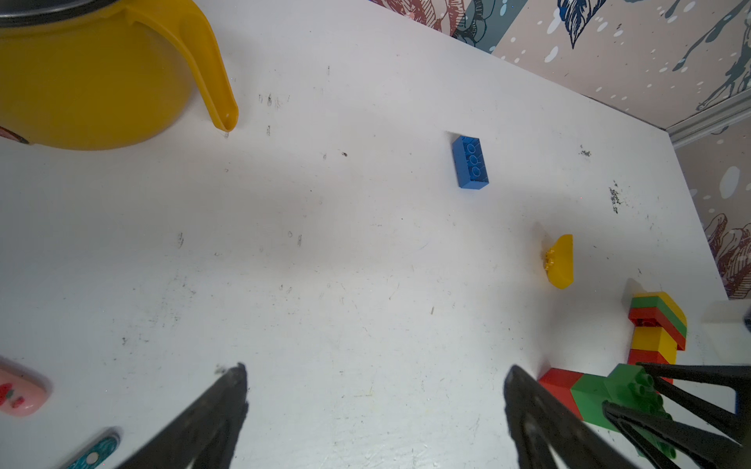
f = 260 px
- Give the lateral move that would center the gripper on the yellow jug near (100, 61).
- Left: 6.5 inches
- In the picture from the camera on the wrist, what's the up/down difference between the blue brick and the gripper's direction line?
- Up: 0.6 inches
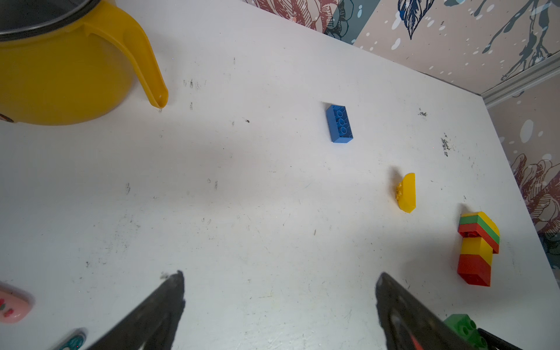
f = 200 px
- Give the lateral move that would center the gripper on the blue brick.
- Right: 4.3 inches
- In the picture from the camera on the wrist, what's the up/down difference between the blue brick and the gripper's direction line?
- Up: 0.3 inches
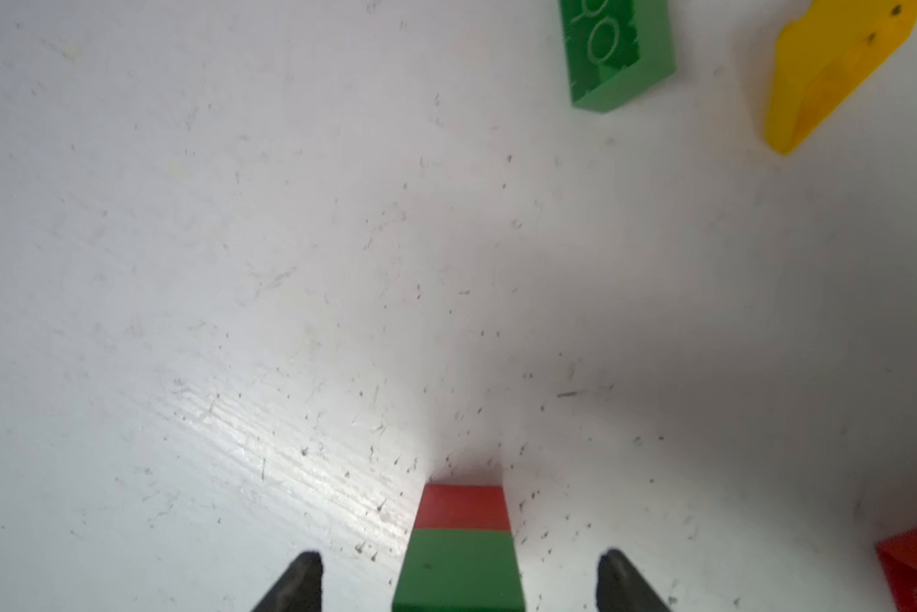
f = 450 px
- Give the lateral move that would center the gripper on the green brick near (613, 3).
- Right: 2.0 inches
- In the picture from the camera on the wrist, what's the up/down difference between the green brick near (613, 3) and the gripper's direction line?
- Up: 4.3 inches
